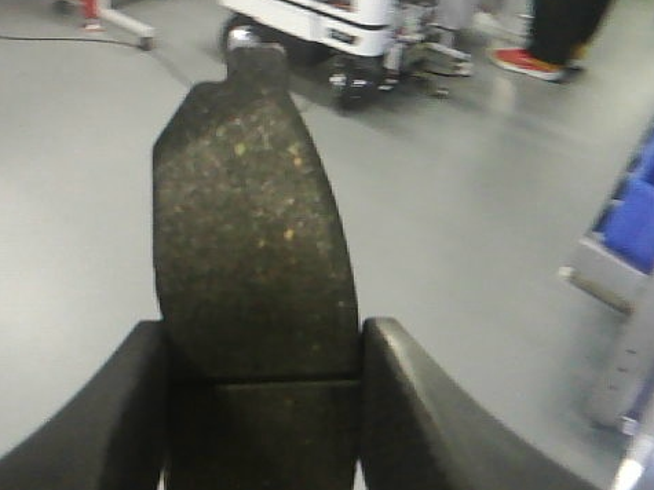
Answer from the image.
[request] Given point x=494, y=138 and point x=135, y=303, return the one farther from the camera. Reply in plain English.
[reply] I'd go with point x=494, y=138.
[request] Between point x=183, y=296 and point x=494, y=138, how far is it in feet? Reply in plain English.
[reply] The distance is about 8.0 ft.
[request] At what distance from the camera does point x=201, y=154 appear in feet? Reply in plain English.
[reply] Roughly 0.4 ft.
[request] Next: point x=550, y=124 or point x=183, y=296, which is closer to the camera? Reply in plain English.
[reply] Closer: point x=183, y=296
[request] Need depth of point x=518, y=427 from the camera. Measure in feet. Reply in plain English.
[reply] 4.7 ft or so.
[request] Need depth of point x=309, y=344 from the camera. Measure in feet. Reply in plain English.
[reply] I'd say 0.4 ft.
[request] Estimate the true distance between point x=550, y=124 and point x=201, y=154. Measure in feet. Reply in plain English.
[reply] Roughly 8.7 ft in a straight line.
